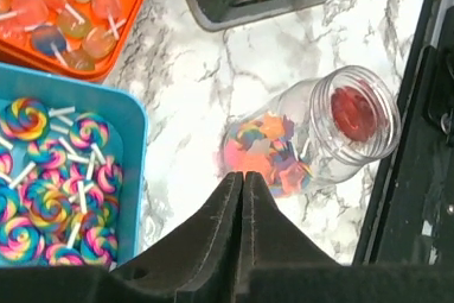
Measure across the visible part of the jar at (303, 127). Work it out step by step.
Real size ≈ 6.8 cm
Edge pixels: (283, 93), (337, 182)
Apparent size = √((337 − 283)² + (182 − 93)²) = 104 px
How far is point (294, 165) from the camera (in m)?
0.305
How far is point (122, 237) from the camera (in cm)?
28.3
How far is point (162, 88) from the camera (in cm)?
36.1
